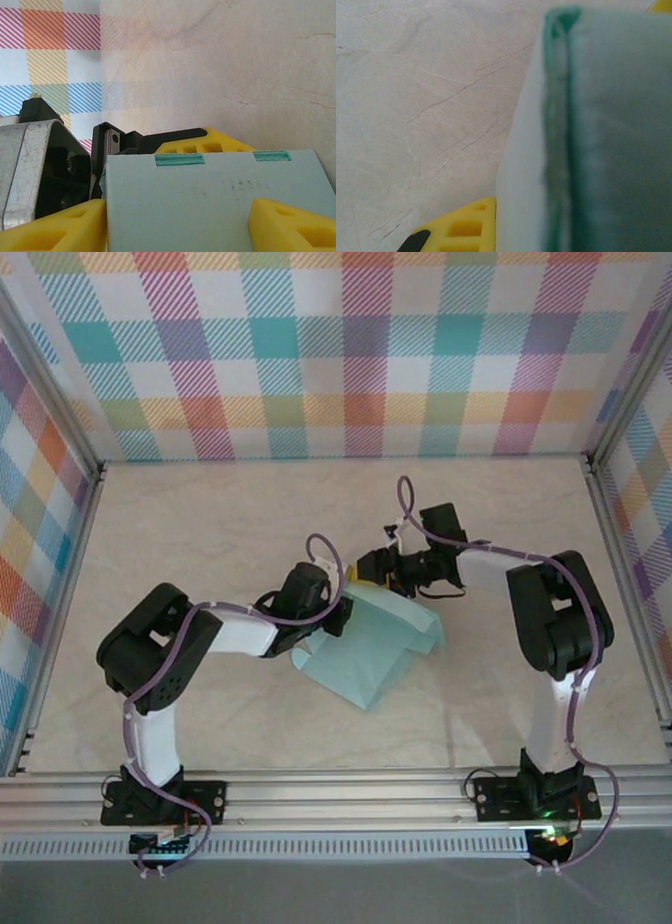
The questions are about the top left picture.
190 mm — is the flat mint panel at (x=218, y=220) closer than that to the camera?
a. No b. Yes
b
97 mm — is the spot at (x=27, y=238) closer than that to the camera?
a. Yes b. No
a
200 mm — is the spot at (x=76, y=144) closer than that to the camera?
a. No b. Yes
b
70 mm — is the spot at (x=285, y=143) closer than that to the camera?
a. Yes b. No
b
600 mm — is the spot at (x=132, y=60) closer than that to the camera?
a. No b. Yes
b
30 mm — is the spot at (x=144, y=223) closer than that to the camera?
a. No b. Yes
a
